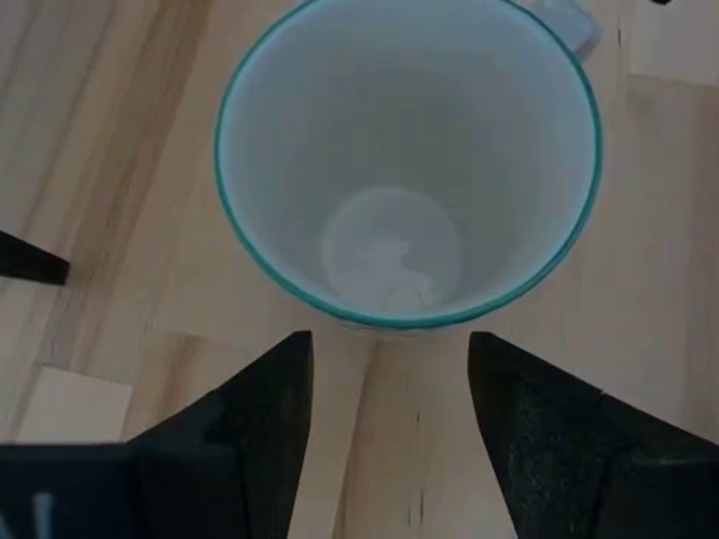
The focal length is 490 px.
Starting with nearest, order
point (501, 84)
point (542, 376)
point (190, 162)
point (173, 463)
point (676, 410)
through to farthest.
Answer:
point (173, 463) → point (542, 376) → point (501, 84) → point (676, 410) → point (190, 162)

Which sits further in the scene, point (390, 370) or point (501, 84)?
point (390, 370)

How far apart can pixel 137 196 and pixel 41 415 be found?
101 millimetres

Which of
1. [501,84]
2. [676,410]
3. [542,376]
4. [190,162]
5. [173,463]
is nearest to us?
[173,463]

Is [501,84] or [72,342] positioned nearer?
[501,84]

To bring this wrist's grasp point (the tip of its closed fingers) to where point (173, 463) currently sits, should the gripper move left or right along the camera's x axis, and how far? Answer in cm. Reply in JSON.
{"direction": "left", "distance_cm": 2.5}

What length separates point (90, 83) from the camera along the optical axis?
0.235 meters

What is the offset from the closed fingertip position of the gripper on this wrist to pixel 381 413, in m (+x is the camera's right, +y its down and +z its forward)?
(0.000, 0.038, 0.084)

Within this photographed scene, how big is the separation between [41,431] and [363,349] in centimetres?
13.7

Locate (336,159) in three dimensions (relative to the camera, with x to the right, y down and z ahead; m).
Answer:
(-0.008, -0.039, 0.172)

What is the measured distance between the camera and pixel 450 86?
0.140 m

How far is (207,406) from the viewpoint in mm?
69

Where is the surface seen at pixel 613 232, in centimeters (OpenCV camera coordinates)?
(10.9, -1.6, 20.9)

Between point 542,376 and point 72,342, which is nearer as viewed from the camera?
point 542,376

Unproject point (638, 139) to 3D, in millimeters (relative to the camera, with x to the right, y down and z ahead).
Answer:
(126, -58, 219)

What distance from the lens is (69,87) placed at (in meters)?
0.234

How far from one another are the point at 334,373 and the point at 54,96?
191 millimetres

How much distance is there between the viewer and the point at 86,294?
0.209 m

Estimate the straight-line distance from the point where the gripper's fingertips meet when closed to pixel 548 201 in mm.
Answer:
53

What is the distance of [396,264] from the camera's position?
195 mm

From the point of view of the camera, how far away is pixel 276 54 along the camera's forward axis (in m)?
0.119

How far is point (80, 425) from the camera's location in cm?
19.6

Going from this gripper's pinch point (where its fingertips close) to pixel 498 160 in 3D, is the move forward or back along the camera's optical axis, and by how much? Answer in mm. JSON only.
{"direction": "forward", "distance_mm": 34}

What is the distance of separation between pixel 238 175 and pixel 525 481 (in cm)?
8.7

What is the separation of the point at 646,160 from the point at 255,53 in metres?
0.183

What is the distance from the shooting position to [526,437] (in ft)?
0.260

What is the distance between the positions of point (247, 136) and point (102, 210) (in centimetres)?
13.3
